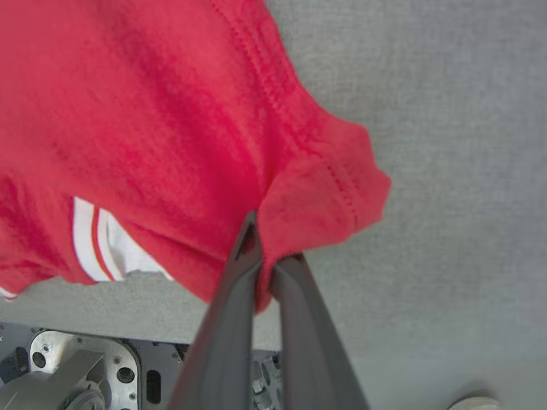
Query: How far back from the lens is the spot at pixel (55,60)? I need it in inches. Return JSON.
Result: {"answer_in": 4.2}
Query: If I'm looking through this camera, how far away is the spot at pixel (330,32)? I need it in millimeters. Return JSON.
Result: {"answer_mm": 117}
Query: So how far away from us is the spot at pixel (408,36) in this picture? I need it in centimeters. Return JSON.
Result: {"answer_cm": 11.7}
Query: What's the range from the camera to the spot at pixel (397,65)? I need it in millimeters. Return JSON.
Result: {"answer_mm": 119}
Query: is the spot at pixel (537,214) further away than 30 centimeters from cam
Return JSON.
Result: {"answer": false}
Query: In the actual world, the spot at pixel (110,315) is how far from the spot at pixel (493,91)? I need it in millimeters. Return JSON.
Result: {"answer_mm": 231}
